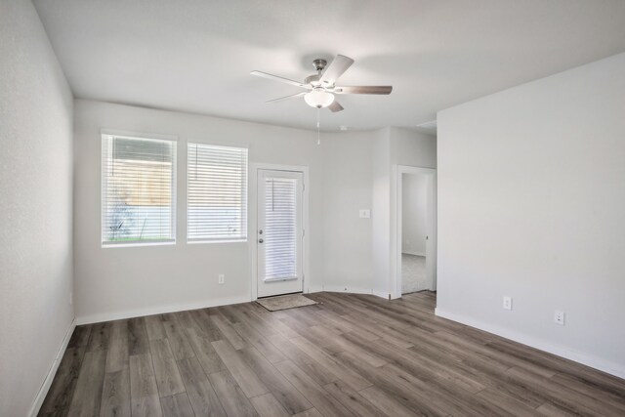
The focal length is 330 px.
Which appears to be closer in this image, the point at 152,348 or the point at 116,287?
the point at 152,348

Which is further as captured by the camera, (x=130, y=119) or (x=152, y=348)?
(x=130, y=119)

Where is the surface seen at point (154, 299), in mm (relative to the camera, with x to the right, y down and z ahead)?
(-2011, 1158, 4199)

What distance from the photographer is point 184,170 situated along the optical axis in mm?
4375

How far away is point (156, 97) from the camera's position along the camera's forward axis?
3.76 m

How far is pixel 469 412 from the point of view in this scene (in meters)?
2.22

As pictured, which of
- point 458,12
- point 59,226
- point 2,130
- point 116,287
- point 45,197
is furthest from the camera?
point 116,287

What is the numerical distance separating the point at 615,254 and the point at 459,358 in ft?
5.14

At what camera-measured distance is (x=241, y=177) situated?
4.79 m

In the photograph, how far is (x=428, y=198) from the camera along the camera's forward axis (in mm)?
5594

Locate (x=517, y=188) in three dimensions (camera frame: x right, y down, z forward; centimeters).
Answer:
(213, -20, 343)

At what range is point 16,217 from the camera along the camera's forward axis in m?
1.84

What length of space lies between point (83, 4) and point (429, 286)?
5.58 meters

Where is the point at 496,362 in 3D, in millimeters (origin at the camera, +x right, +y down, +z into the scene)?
(1649, 1383, 2951)

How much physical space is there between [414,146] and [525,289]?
270 centimetres

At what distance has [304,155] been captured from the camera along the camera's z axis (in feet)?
17.3

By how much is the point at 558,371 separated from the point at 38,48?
4677 millimetres

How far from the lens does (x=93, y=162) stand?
388cm

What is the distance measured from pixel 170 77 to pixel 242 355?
2.74 meters

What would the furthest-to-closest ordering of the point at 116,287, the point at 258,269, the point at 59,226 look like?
the point at 258,269
the point at 116,287
the point at 59,226

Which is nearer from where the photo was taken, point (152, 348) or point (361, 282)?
point (152, 348)

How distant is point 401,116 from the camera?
4469 millimetres

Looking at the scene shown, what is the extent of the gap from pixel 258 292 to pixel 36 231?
3.07m
